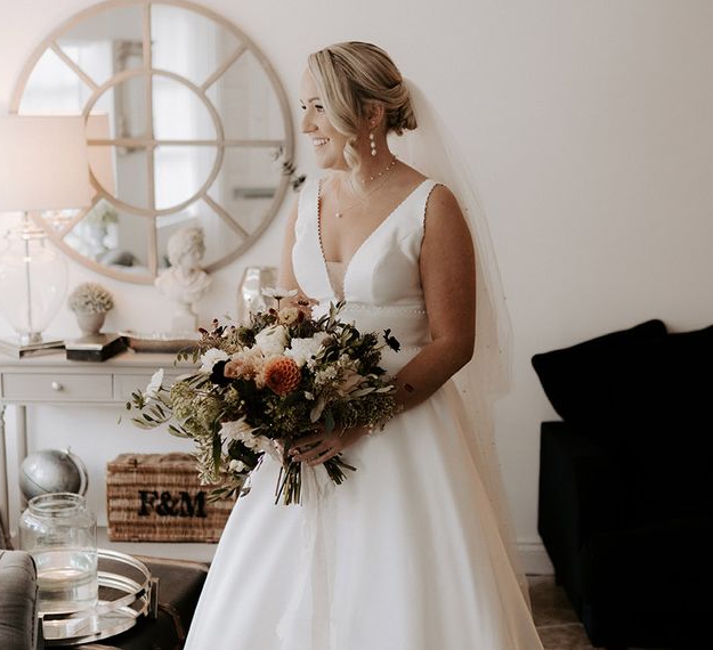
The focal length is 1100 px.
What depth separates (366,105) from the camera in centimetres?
228

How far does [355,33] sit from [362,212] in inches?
75.6

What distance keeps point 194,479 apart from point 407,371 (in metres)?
2.00

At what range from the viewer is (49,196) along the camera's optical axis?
3.82m

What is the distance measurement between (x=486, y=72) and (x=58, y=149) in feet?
5.21

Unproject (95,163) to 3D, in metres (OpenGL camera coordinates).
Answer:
(-0.99, 0.61, -4.16)

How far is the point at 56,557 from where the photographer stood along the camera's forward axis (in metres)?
2.54

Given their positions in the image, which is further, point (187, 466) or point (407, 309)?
point (187, 466)

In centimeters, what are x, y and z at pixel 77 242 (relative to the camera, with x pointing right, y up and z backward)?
(-108, 32, -423)

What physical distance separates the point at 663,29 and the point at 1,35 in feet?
8.13

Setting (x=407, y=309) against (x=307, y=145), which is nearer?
(x=407, y=309)

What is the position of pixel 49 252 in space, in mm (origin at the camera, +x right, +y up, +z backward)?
(-1144, 270, -4082)

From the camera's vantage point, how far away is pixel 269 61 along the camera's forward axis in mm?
4112

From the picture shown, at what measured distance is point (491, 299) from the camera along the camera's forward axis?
2.60 m

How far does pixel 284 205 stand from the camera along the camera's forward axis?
4.20m

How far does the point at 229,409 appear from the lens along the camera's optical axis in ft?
6.62

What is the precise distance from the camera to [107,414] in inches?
171

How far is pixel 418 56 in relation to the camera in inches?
161

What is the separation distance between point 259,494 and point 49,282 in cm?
206

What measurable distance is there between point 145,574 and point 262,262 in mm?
1801
